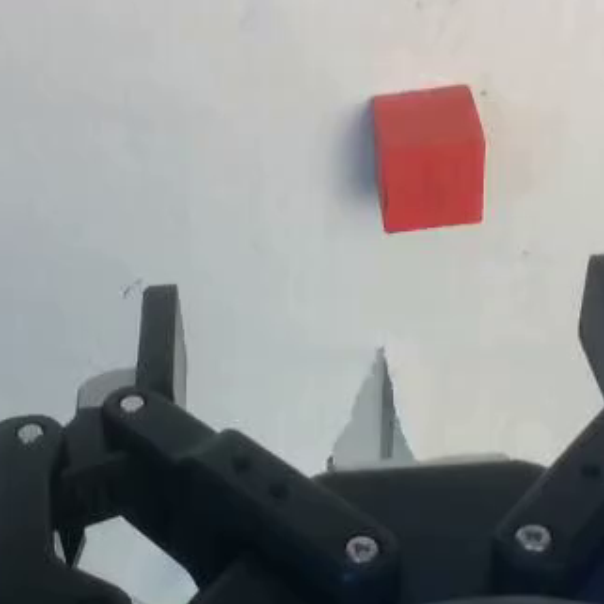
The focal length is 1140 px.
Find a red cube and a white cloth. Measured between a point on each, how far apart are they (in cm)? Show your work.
Red cube: at (428, 157), depth ≈ 54.3 cm
White cloth: at (15, 172), depth ≈ 60.8 cm
Difference in the image plane ≈ 20.8 cm
Depth difference = 60.8 - 54.3 = 6.5 cm
Total distance = √(difference in the image plane² + depth difference²) = √(20.8² + 6.5²) = 21.8 cm
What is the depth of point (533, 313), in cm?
67.8
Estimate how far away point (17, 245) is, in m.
0.641
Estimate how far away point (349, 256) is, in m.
0.649
